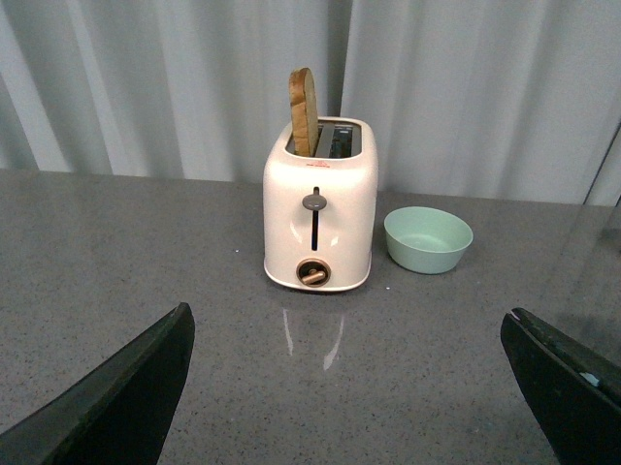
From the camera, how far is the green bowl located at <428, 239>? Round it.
59 cm
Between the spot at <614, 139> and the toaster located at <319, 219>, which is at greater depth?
the spot at <614, 139>
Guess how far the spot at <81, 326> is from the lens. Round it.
43 cm
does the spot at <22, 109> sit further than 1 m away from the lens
no
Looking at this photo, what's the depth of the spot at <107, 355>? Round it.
39 cm
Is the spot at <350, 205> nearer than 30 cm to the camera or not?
no
